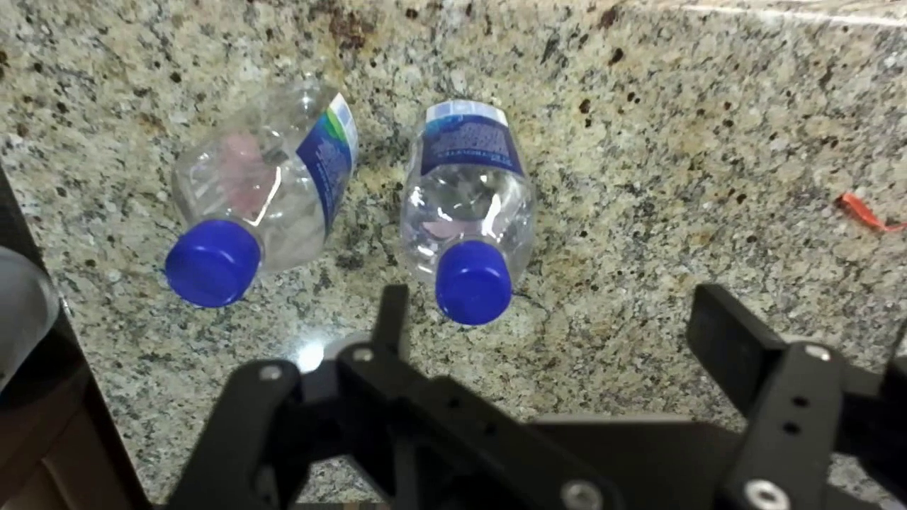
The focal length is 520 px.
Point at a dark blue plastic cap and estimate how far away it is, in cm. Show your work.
Position in the image: (215, 253)
Opposite edges: (186, 300), (240, 226)
Size in the image = √((240 − 186)² + (300 − 226)²) = 92 px
True size ≈ 3.4 cm
Distance from the camera = focal length × true size / size in the image = 520 × 3.4 / 92 = 19.2 cm
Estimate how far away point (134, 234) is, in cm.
38.4
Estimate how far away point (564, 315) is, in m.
0.437
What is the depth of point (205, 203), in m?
0.213
